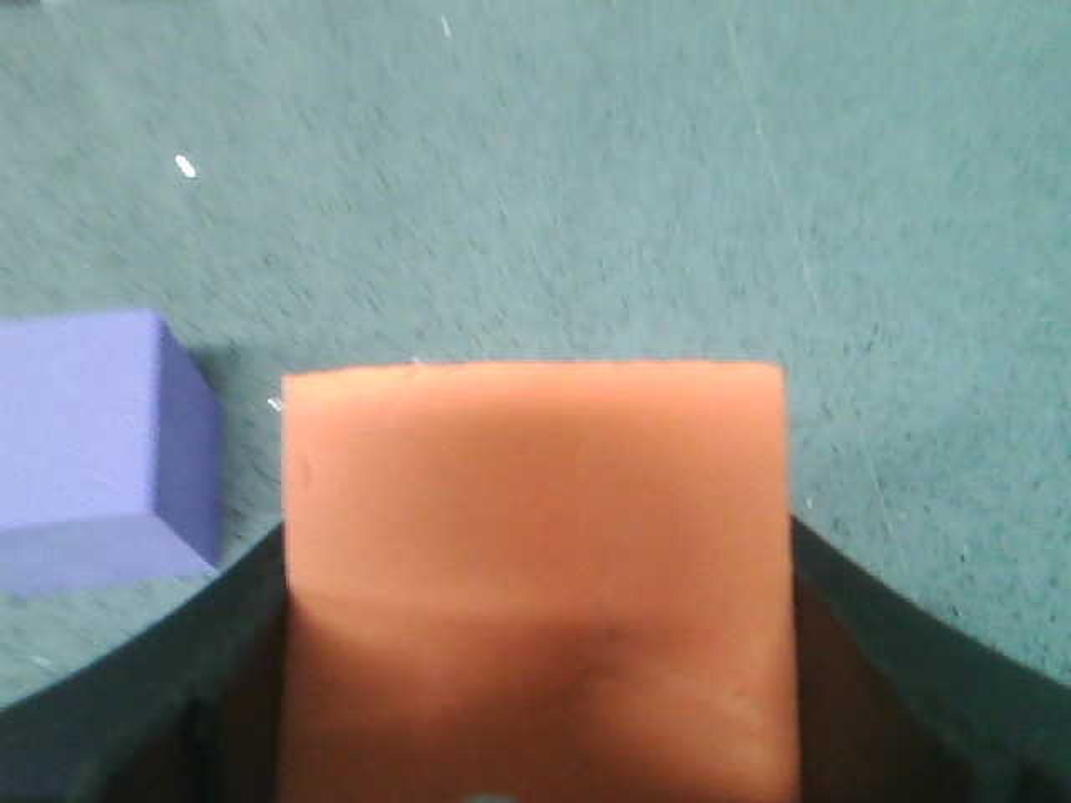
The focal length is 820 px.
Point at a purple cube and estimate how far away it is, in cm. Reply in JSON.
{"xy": [109, 410], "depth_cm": 21.9}
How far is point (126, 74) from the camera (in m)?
0.36
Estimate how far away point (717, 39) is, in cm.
38.6
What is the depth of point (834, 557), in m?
0.10
